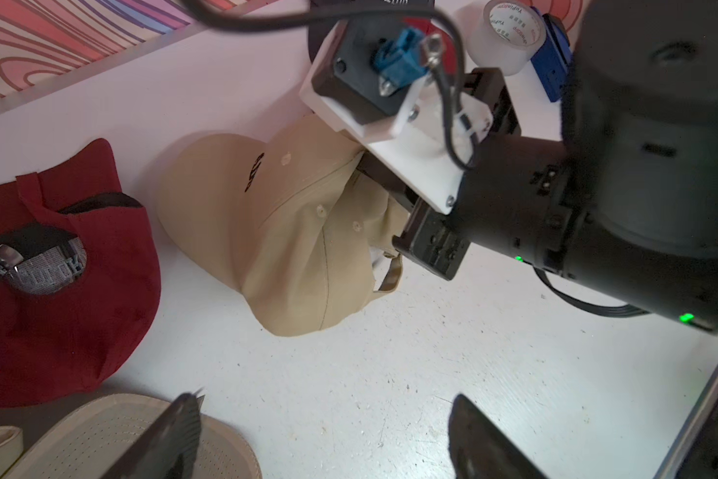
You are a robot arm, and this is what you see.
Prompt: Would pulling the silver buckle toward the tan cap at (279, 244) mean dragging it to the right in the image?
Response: Yes

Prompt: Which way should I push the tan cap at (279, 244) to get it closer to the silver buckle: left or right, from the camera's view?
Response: Left

